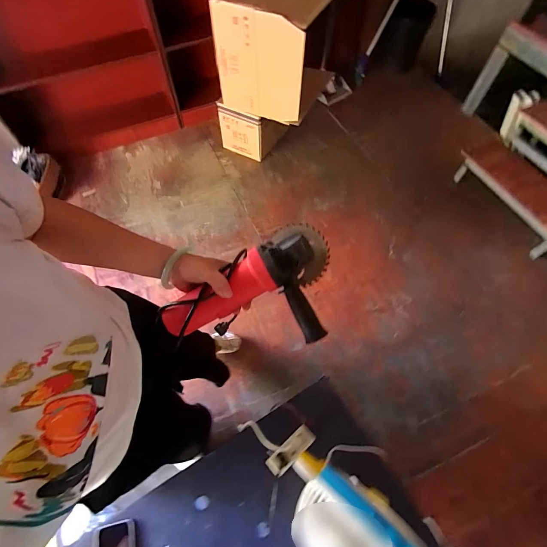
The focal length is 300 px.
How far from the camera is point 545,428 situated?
1309 mm

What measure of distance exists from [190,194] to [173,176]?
0.630ft

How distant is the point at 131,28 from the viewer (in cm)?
176.7

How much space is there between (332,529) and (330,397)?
30.8cm

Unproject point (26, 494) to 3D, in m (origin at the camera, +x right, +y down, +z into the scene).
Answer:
(-0.190, 0.170, 0.213)

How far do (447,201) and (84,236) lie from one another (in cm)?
201.7

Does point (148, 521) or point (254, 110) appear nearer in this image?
point (148, 521)

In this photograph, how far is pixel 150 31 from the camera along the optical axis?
1777 mm

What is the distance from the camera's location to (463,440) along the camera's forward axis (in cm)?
122.9

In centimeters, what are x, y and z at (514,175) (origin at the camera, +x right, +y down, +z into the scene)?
(134.6, -54.0, 181.4)

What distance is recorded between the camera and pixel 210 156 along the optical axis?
80.79 inches

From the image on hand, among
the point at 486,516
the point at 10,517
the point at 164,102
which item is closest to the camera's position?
the point at 10,517

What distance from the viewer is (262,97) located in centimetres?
167.3

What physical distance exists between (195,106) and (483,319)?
2.20 meters

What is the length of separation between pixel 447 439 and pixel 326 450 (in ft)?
2.84

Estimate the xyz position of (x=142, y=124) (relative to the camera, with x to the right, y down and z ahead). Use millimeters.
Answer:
(-881, -993, 2050)

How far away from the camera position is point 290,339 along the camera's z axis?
1.42 metres

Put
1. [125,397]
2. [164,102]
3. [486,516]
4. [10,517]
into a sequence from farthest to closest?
[164,102], [486,516], [125,397], [10,517]

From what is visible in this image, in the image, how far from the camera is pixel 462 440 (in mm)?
1227

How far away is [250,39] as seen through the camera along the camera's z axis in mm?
1480

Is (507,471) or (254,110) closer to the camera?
(507,471)

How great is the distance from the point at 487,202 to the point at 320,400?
1.65 metres
